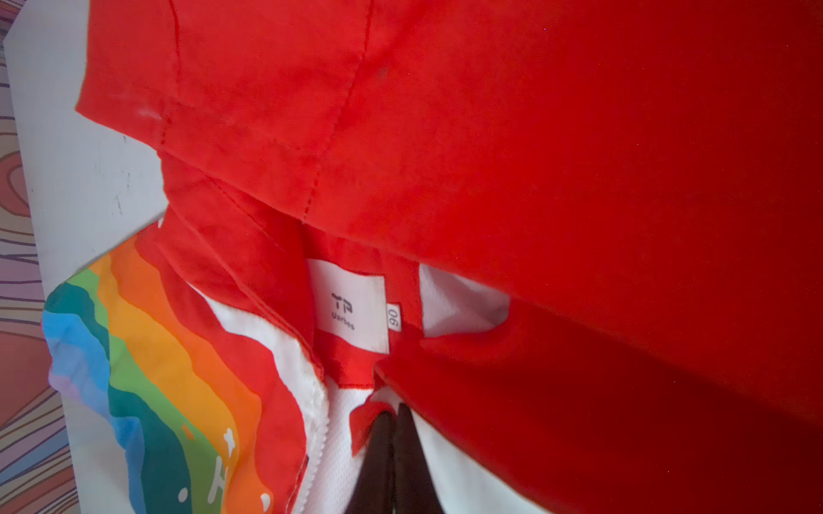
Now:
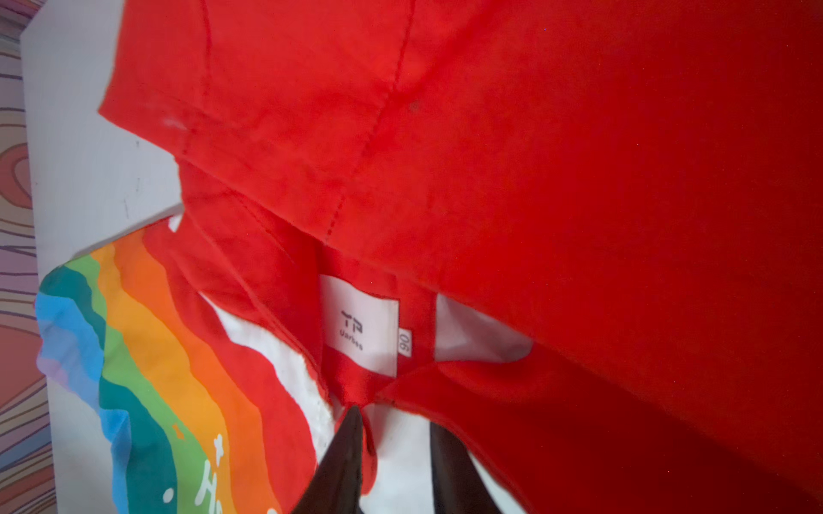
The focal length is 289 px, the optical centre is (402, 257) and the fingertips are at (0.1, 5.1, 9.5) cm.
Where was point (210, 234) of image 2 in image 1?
[193, 223]
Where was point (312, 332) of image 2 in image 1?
[303, 315]
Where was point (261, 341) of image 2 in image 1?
[257, 329]
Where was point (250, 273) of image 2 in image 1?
[235, 259]
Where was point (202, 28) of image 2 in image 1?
[169, 11]
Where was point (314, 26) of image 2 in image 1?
out of view
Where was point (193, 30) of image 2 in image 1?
[161, 14]
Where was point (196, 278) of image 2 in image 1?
[186, 271]
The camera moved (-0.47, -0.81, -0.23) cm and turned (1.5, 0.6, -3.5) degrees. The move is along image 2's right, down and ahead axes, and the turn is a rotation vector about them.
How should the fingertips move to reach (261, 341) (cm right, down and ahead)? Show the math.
Match in image 1: (257, 329)
Lens distortion: small, but non-square pixels can throw off triangulation
Depth by eye ≈ 13.3 cm
Right of the camera ≈ -6.5 cm
Down from the camera ≈ 3.6 cm
Offset = (right, down, depth) - fingertips = (-6.5, 3.6, 13.3) - (0.1, 5.1, 9.5) = (-6.6, -1.5, 3.8) cm
Would closing now pinch that exact spot? no
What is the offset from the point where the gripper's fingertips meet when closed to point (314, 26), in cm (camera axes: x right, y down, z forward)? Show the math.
Match in image 1: out of view, so can't triangulate
Depth by eye ≈ 7.8 cm
Right of the camera ≈ -2.4 cm
Down from the camera ≈ -5.8 cm
Offset = (right, down, depth) - fingertips = (-2.4, -5.8, 7.8) - (0.1, 5.1, 9.5) = (-2.5, -10.9, -1.7) cm
Would closing now pinch that exact spot? no
